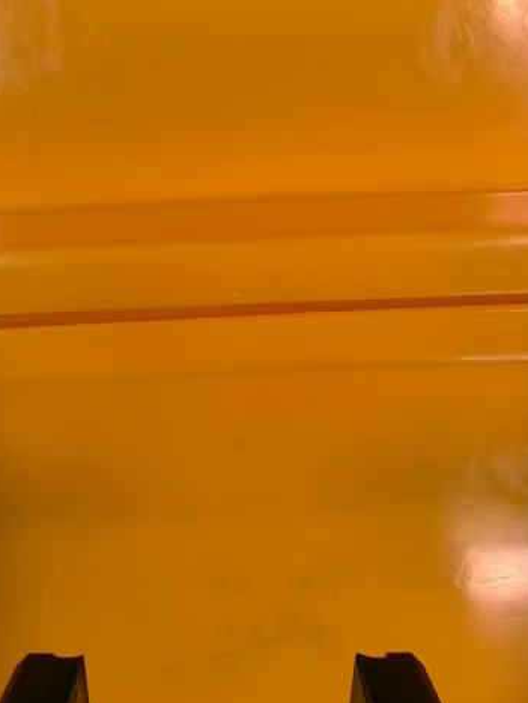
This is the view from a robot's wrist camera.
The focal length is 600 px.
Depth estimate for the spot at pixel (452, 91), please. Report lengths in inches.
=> 7.5 inches
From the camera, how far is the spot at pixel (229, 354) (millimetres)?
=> 146 millimetres
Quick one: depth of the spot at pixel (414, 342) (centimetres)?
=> 14.7 centimetres
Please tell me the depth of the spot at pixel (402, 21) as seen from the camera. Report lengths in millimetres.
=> 184 millimetres
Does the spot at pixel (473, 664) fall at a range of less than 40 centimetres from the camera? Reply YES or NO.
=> YES
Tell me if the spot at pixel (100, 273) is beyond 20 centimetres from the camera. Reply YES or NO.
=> NO
